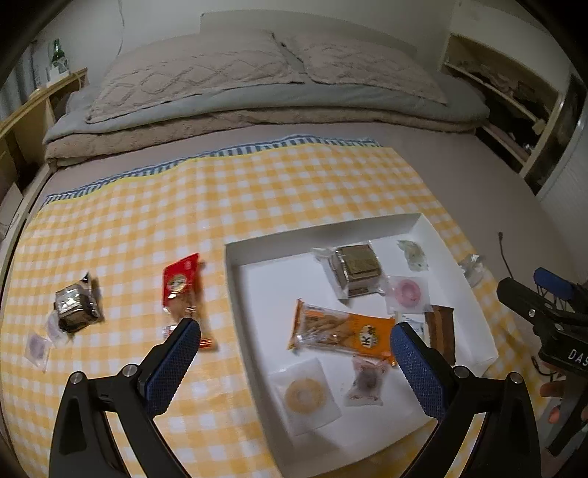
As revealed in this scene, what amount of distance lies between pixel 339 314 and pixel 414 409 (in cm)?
15.7

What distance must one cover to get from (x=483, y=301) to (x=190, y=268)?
445 mm

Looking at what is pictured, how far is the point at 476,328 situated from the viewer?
250mm

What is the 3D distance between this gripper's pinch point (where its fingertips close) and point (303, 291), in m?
0.16

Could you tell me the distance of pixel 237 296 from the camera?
272 millimetres

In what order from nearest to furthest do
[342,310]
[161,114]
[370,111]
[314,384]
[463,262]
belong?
[314,384]
[342,310]
[463,262]
[161,114]
[370,111]

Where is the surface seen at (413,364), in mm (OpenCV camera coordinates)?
(49, 44, 78)

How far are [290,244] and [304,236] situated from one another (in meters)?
0.02

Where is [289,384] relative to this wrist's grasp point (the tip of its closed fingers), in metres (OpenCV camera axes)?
(-0.004, 0.104, 0.094)

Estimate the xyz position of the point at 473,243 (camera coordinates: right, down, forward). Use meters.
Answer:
(0.366, -0.023, 0.374)

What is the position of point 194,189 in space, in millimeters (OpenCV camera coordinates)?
(-173, -115, 374)

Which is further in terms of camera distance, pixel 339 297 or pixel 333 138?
pixel 333 138

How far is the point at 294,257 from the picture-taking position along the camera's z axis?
1.025 ft

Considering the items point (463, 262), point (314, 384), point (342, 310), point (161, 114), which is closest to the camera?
point (314, 384)

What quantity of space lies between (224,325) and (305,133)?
529 millimetres

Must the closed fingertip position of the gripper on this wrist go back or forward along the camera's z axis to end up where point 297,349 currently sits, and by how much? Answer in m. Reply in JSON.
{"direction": "forward", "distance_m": 0.117}

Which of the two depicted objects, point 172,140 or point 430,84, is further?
point 430,84

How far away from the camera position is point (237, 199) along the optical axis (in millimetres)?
369

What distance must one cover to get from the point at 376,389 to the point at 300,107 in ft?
2.26

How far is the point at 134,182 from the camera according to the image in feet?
1.26

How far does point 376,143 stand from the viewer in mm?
568

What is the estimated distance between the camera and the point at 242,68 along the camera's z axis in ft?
1.73

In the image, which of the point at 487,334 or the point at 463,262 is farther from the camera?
the point at 463,262

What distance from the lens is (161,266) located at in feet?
0.96

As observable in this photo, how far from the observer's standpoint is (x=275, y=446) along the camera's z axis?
0.586 ft

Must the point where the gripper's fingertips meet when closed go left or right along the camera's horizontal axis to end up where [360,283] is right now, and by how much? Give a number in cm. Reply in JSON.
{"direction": "right", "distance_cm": 7.9}

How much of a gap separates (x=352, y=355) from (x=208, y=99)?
66.9 centimetres
